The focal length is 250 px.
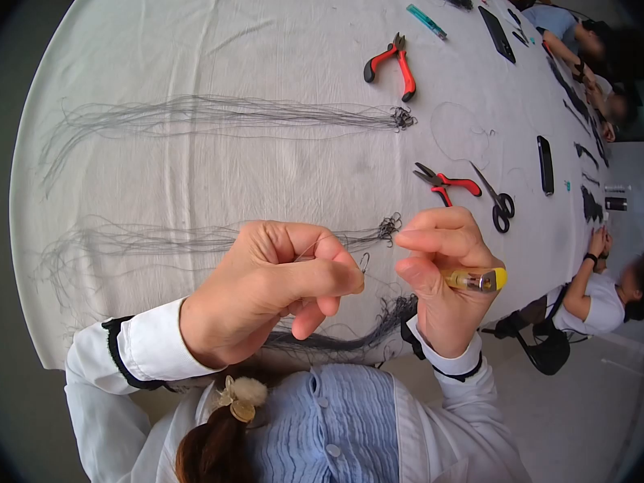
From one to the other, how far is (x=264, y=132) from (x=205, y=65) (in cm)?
11.3

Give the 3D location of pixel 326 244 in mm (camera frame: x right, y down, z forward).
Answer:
(3, 2, 143)

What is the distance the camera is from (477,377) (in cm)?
21.8

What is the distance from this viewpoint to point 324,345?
0.886 ft

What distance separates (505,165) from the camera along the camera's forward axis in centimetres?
33.8

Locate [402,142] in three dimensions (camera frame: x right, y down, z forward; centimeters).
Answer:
(9.6, -11.9, 27.2)

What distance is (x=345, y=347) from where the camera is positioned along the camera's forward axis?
278mm

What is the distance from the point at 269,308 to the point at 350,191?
0.597ft

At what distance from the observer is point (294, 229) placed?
14.5cm

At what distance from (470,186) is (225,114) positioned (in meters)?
0.322

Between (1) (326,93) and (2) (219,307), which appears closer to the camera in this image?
(2) (219,307)

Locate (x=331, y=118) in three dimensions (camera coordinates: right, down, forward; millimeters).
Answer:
(10, -133, 247)

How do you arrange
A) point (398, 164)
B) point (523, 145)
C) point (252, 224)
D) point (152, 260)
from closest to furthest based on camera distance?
point (252, 224) → point (152, 260) → point (398, 164) → point (523, 145)

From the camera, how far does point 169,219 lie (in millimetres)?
213

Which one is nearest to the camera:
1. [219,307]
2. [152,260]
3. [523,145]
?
[219,307]

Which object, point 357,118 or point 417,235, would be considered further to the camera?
point 357,118

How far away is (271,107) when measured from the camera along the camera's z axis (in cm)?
22.8

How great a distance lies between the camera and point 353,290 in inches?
5.02

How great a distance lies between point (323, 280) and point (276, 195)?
0.497ft

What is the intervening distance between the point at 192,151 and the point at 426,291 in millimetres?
235

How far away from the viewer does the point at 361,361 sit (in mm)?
288

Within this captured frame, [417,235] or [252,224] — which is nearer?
[417,235]

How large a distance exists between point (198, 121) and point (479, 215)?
39.0 centimetres
